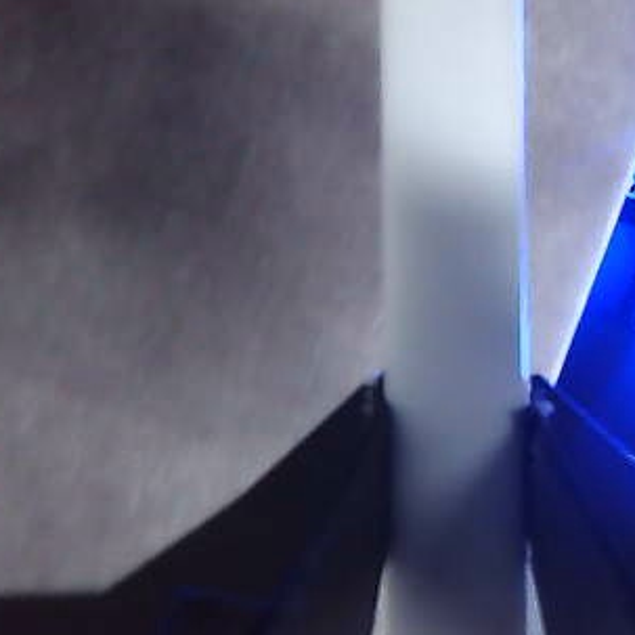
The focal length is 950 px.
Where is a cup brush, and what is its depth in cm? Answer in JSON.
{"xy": [445, 91], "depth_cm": 11.3}
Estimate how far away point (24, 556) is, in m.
0.224
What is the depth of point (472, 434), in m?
0.114
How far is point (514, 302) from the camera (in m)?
0.113
